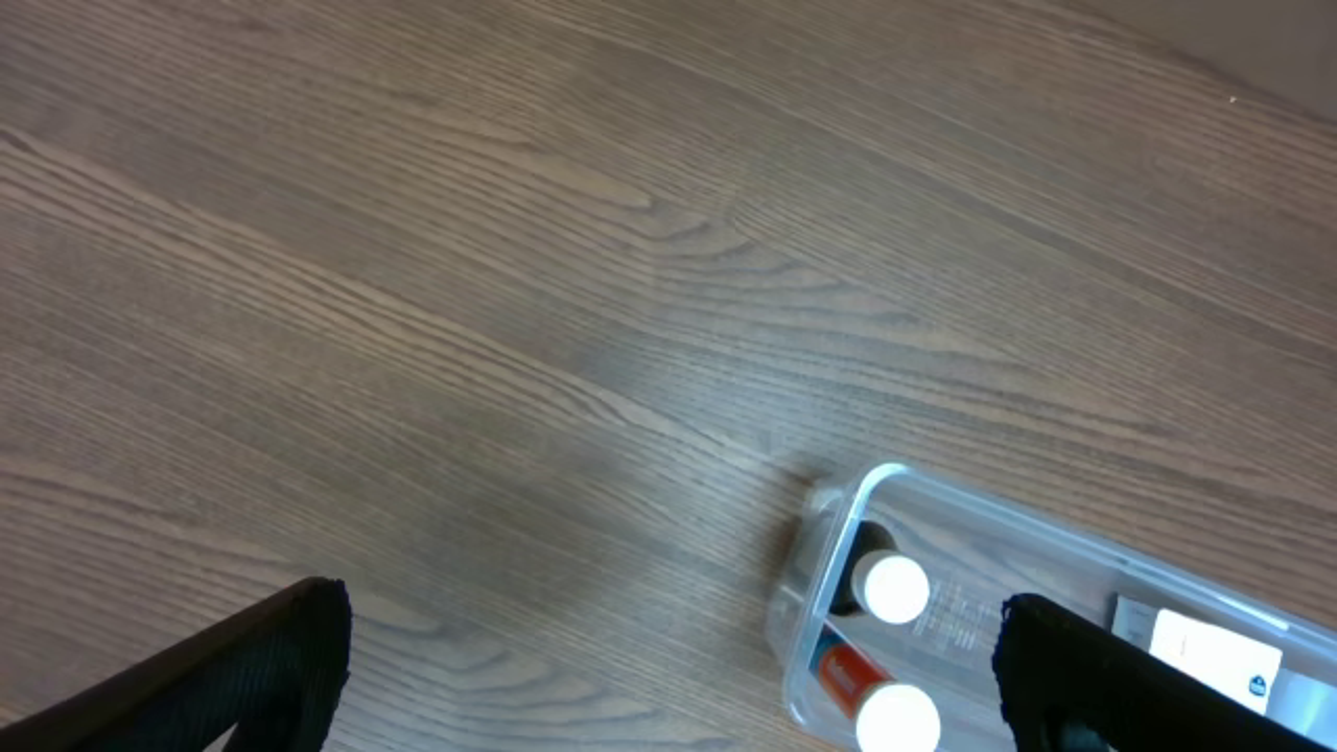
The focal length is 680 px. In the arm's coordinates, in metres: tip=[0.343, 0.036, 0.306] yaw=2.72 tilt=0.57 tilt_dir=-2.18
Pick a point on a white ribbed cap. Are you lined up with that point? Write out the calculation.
White ribbed cap: at (884, 719)
Spot straight below the gripper: (608, 490)
Offset right in the picture: about 0.108 m
Offset up in the picture: about -0.083 m
Picture right, in the arm's axes = (cos(yaw), sin(yaw)) = (cos(2.72), sin(2.72)) = (-0.912, 0.409)
Picture up, in the arm's axes = (-sin(yaw), cos(yaw)) = (-0.409, -0.912)
Move = offset right * picture right + offset up * picture up = 0.108 * (-0.912, 0.409) + (-0.083) * (-0.409, -0.912) = (-0.065, 0.120) m
Target = tip + move = (0.343, 0.036) + (-0.065, 0.120) = (0.278, 0.156) m
Length of the move = sqrt((-0.065)^2 + 0.120^2) = 0.136 m
Lined up (within 0.02 m)? 0.136 >= 0.02, so no
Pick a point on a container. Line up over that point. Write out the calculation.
Container: at (995, 552)
Spot straight below the gripper: (608, 490)
Offset right in the picture: about 0.243 m
Offset up in the picture: about -0.039 m
Picture right, in the arm's axes = (cos(yaw), sin(yaw)) = (cos(2.72), sin(2.72)) = (-0.912, 0.409)
Picture up, in the arm's axes = (-sin(yaw), cos(yaw)) = (-0.409, -0.912)
Move = offset right * picture right + offset up * picture up = 0.243 * (-0.912, 0.409) + (-0.039) * (-0.409, -0.912) = (-0.206, 0.135) m
Target = tip + move = (0.343, 0.036) + (-0.206, 0.135) = (0.137, 0.171) m
Length of the move = sqrt((-0.206)^2 + 0.135^2) = 0.246 m
Already lined up (within 0.02 m)? 0.246 >= 0.02, so no
